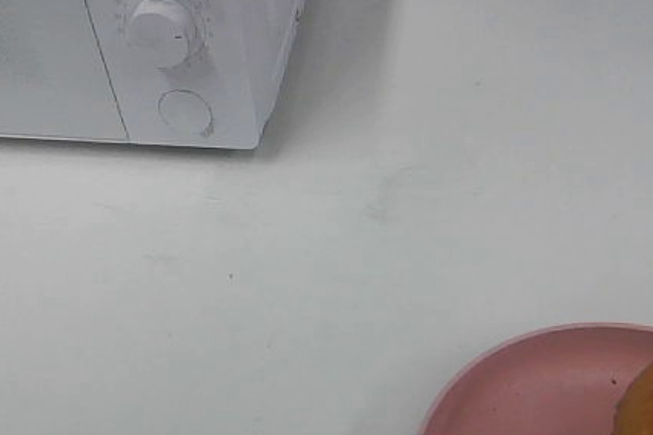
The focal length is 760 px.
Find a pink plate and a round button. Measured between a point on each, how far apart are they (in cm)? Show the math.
Pink plate: at (544, 391), depth ~ 38.9 cm
Round button: at (162, 22), depth ~ 44.0 cm
Offset in the image plane ~ 28.9 cm
Depth offset = 44.0 - 38.9 = 5.1 cm
Distance = sqrt(offset in the image plane**2 + depth offset**2) = sqrt(28.9**2 + 5.1**2) = 29.3 cm
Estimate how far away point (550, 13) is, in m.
0.633
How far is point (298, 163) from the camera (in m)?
0.534
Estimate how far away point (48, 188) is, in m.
0.534
